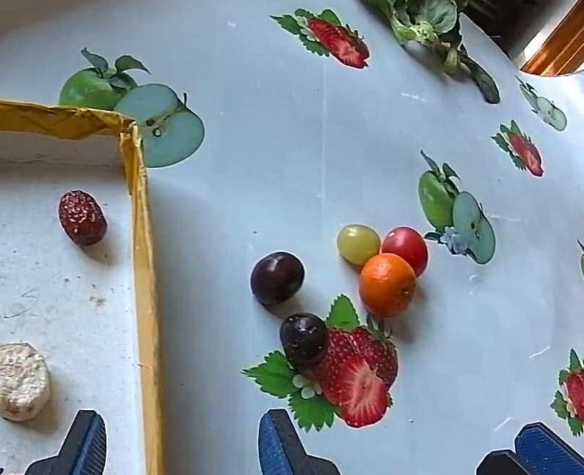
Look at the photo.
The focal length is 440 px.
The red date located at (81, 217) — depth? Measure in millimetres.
Close to 189 millimetres.
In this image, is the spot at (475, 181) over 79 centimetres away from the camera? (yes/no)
no
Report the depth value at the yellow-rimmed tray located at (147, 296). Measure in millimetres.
About 167 millimetres from the camera.
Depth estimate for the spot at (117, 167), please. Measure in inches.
9.0 inches or so.
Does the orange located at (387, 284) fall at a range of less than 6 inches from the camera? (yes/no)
no
